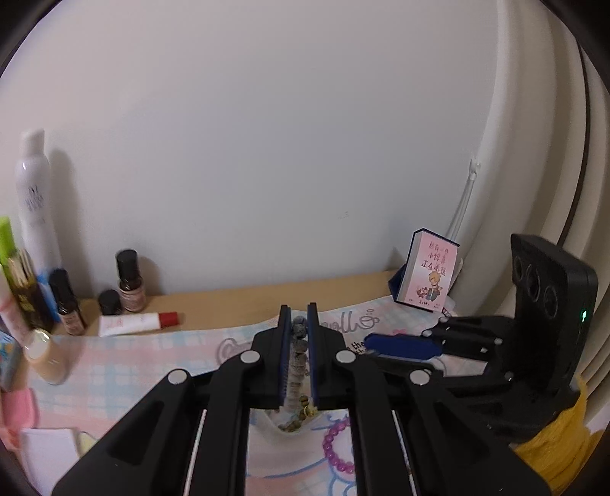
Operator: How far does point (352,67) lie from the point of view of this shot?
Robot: Approx. 274 millimetres
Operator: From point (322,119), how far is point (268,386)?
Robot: Approx. 345 millimetres
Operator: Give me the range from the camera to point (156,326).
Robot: Approx. 241 millimetres
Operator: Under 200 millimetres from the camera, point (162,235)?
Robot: No
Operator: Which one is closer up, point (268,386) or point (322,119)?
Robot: Point (268,386)
